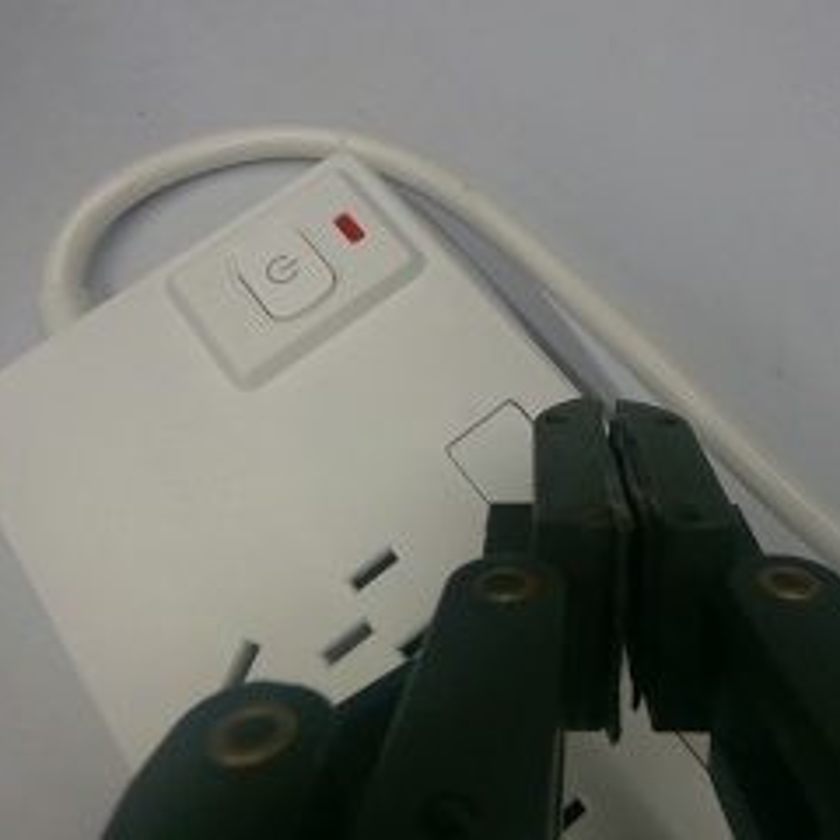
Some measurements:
Query: Can you tell how far the power strip is from the camera?
Result: It's about 4.7 inches away.
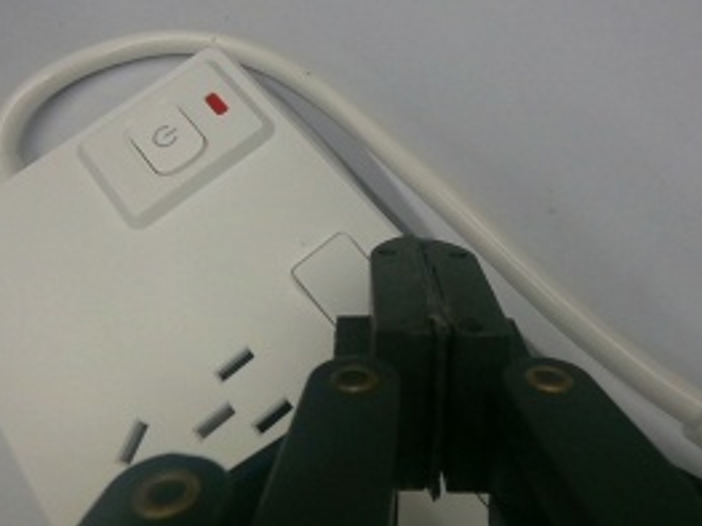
Query: Can you tell how far the switch at pixel (x=161, y=134) is from the camera?
Result: It's about 5.0 inches away.
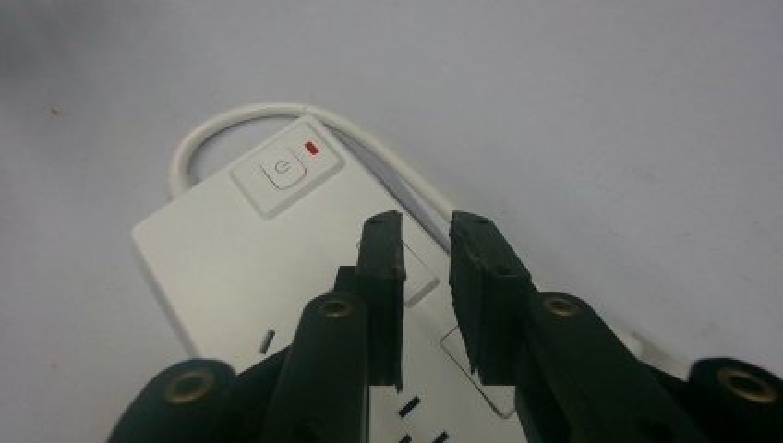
Query: Can you tell how far the power strip is from the camera?
Result: It's about 5.6 inches away.
